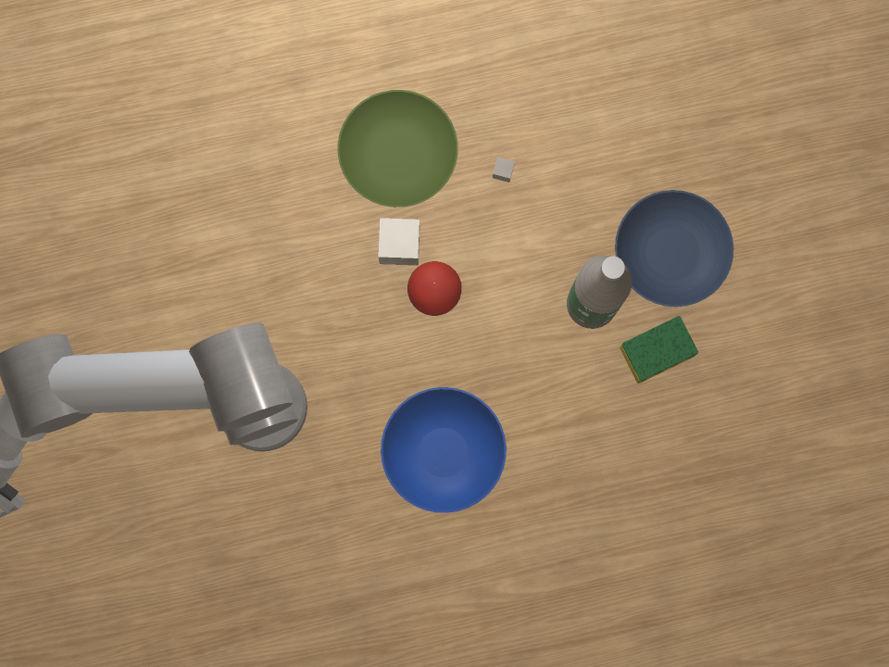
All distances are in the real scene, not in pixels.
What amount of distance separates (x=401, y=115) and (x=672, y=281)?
1.570 ft

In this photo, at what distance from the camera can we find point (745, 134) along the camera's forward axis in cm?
253.6

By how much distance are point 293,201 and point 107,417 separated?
16.64 inches

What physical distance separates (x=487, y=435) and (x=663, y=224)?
16.36 inches

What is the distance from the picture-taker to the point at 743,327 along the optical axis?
249.5cm

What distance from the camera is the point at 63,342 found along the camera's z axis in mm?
2204

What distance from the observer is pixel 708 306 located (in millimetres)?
2499

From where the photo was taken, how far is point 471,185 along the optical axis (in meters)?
2.523

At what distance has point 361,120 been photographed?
2.517 meters

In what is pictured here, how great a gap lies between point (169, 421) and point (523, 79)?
0.742 meters

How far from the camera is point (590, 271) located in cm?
228.4

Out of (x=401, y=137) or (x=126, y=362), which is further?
(x=401, y=137)

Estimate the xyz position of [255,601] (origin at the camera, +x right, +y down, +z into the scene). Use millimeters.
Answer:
(-276, 390, 2434)

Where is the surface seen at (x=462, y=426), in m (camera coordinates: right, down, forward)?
(0.027, 0.137, 2.465)

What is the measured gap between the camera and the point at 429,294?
242.6cm

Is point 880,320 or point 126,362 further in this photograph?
point 880,320

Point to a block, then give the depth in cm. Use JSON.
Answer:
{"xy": [399, 241], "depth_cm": 245.1}
